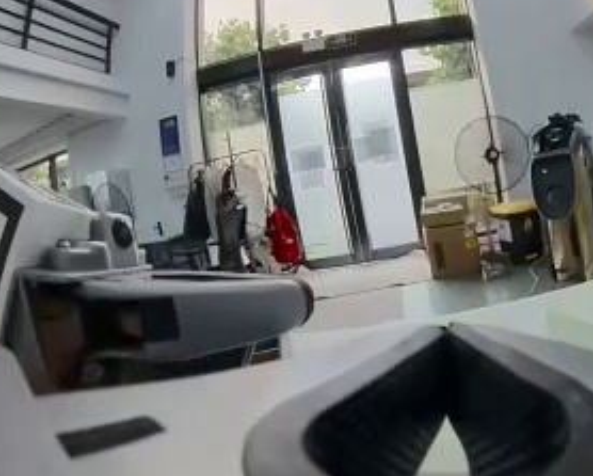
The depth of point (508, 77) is 246 cm.
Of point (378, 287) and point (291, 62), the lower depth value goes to point (378, 287).
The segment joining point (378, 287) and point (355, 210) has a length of 104 cm.
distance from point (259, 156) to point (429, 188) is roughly 196 cm
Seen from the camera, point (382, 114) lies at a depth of 332 cm.
